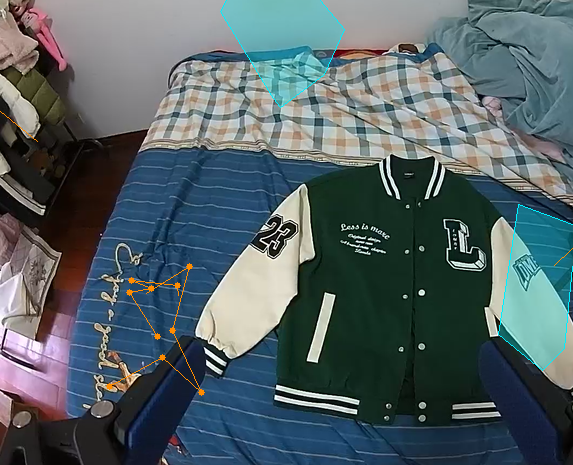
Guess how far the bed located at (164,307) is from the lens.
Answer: 59.4 centimeters
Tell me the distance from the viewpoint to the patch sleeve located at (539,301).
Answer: 47.1 centimeters
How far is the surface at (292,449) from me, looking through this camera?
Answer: 42.6 centimeters
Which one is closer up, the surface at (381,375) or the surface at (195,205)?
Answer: the surface at (381,375)
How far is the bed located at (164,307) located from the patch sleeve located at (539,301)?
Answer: 69.5 centimeters
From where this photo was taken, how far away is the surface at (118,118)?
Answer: 151.1 centimeters
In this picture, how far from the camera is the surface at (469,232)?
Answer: 56.8 centimeters
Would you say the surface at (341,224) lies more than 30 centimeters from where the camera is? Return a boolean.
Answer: true
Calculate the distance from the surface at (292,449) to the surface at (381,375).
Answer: 17.8 centimeters
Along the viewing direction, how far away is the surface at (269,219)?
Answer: 65.5 centimeters
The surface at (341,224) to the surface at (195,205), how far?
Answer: 31.8 centimeters
